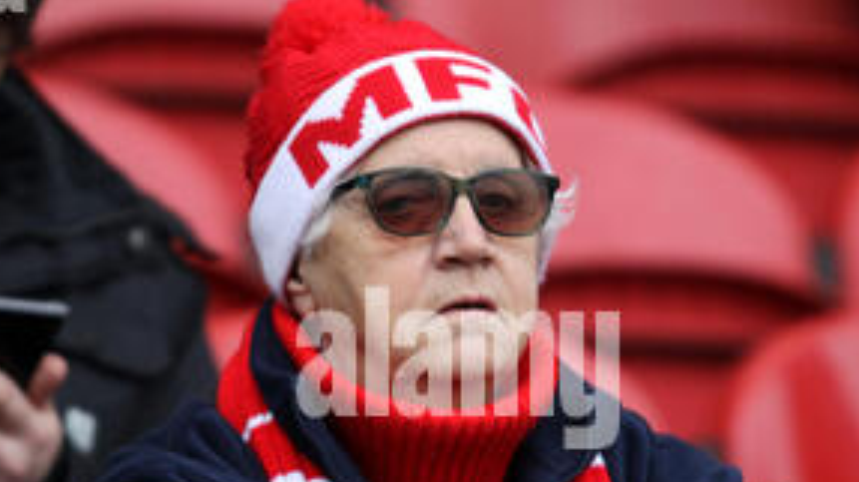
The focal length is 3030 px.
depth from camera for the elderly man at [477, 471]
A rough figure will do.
195 centimetres.
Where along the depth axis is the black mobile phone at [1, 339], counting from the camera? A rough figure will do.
221 centimetres.
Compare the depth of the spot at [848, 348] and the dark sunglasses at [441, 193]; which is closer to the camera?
The dark sunglasses at [441, 193].
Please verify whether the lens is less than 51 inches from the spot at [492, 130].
No.
